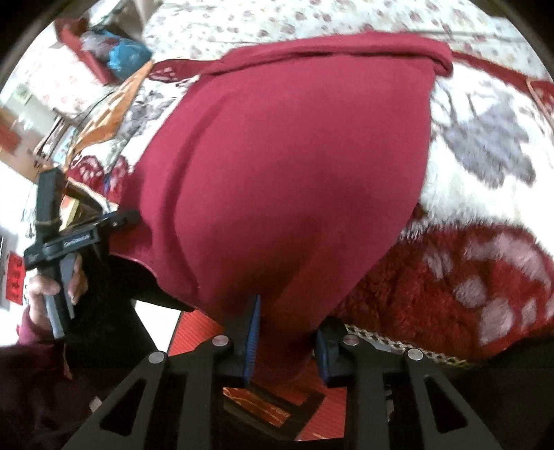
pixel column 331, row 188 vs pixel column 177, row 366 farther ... pixel column 331, row 188
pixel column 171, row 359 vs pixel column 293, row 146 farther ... pixel column 293, row 146
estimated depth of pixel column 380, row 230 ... 107 mm
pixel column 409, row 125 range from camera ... 108 mm
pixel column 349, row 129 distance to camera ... 125 mm
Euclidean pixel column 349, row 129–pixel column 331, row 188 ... 48 mm
